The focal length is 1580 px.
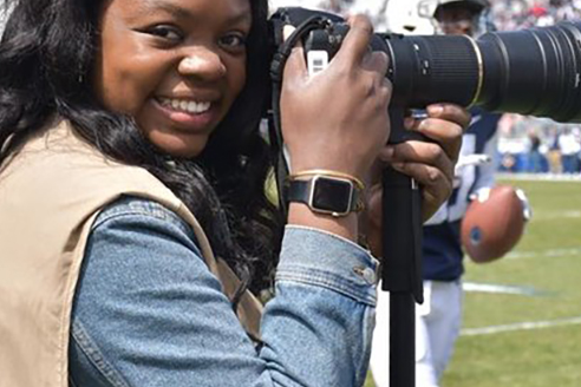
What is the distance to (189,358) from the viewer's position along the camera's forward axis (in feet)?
5.68

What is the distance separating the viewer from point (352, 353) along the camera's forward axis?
6.01 feet

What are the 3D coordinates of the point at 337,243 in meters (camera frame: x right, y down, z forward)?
(0.06, 0.06, 1.86)

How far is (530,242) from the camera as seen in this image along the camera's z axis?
1695 centimetres

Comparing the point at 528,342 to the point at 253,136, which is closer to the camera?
the point at 253,136

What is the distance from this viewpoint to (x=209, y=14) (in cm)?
192

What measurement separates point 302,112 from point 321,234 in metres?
0.15

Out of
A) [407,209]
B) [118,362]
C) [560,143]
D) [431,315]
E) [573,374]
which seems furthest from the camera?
[560,143]

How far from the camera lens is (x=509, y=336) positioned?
10.1 meters

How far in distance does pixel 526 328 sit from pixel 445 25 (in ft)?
18.1

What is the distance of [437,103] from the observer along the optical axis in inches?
83.1

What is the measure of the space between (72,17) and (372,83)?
1.22ft

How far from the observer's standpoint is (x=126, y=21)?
1.90m

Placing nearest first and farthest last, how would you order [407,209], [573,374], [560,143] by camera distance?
[407,209], [573,374], [560,143]

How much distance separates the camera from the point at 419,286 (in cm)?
220

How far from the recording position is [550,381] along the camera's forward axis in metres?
8.43

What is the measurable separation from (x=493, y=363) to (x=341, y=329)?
24.1 ft

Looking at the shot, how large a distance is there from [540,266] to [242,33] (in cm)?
1274

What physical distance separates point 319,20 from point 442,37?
27 centimetres

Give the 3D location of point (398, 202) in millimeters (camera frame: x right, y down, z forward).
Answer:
(144, 12, 2106)

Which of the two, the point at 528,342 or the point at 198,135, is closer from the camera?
the point at 198,135

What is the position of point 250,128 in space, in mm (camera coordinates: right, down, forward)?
(-53, -88, 2109)

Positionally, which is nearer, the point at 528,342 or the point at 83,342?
the point at 83,342
